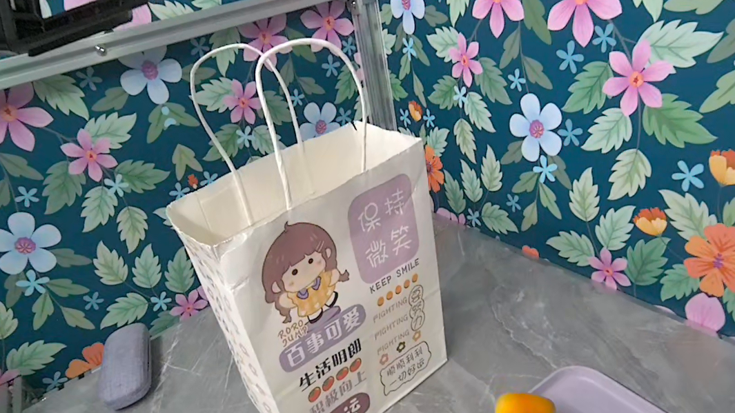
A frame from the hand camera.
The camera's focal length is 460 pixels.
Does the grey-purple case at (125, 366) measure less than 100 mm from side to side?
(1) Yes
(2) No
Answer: 1
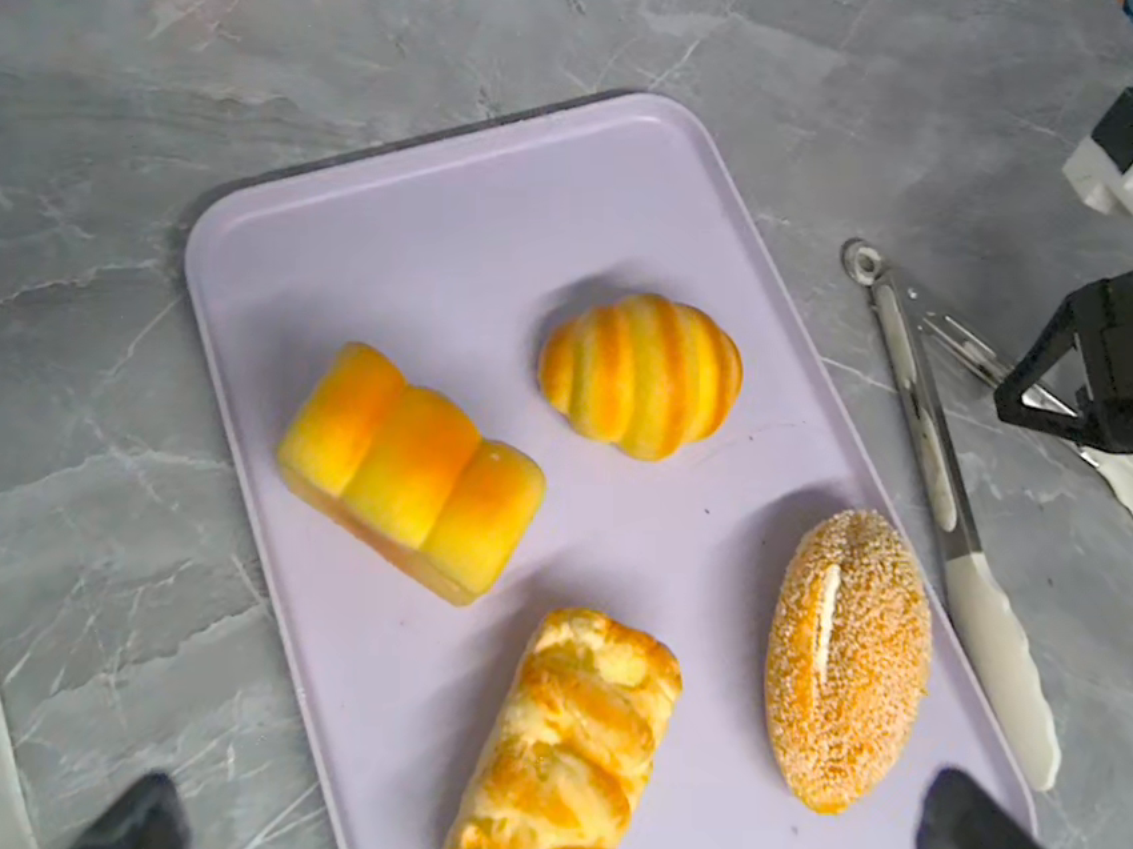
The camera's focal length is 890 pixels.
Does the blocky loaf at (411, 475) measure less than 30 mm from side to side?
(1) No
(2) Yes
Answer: 1
